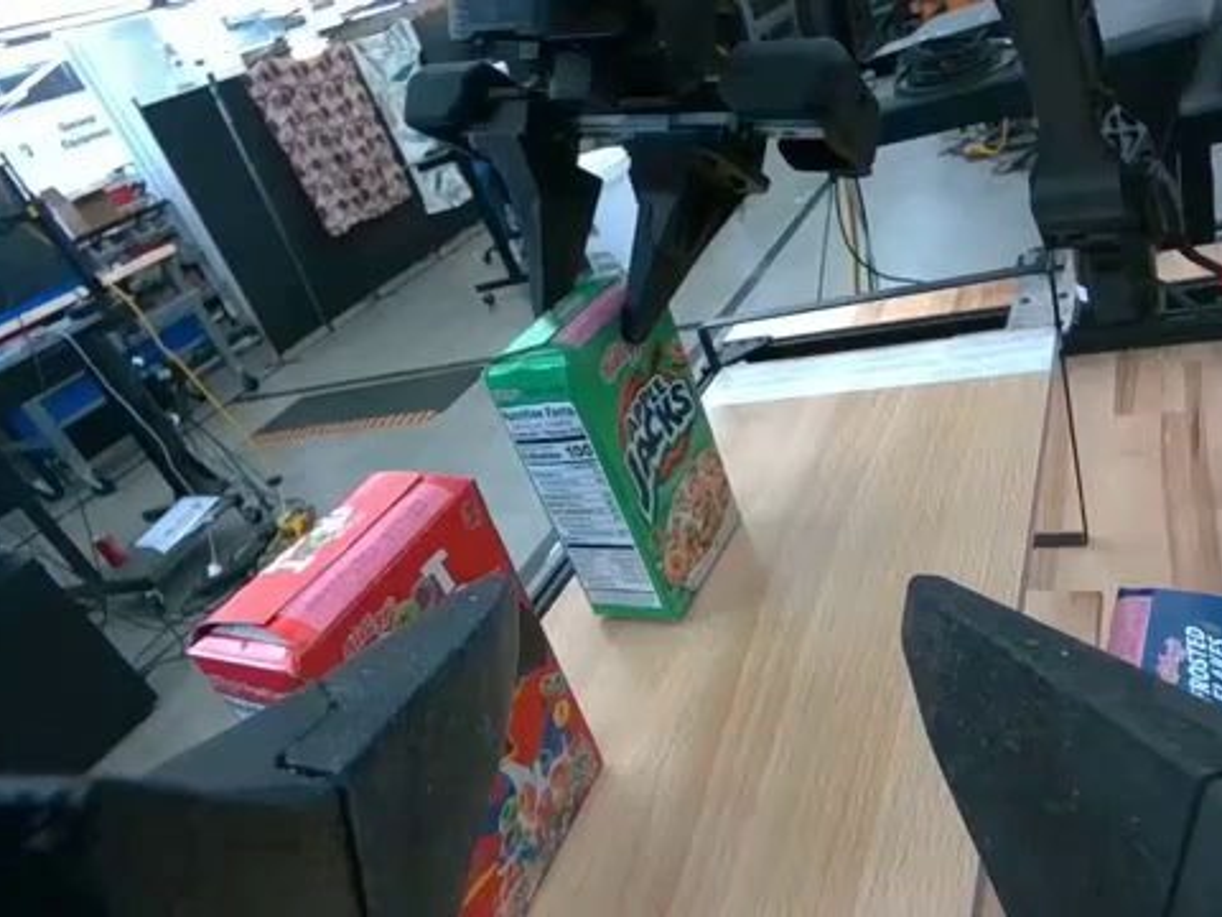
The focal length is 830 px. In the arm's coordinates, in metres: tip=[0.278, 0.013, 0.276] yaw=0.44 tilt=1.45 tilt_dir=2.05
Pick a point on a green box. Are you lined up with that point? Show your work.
Green box: at (627, 459)
Spot straight below the gripper: below the image
Offset right in the image ~ -0.037 m
Offset up in the image ~ 0.187 m
Image right, in the arm's axes = (cos(yaw), sin(yaw)) = (cos(0.44), sin(0.44)) = (0.905, 0.426)
Image up, in the arm's axes = (-sin(yaw), cos(yaw)) = (-0.426, 0.905)
Move = offset right * image right + offset up * image up = -0.037 * (0.905, 0.426) + 0.187 * (-0.426, 0.905) = (-0.113, 0.153) m
New position = tip + move = (0.278, 0.013) + (-0.113, 0.153) = (0.165, 0.166) m
Length of the move = sqrt((-0.113)**2 + 0.153**2) = 0.190 m
Lined up (within 0.02 m)? 0.190 >= 0.02, so no
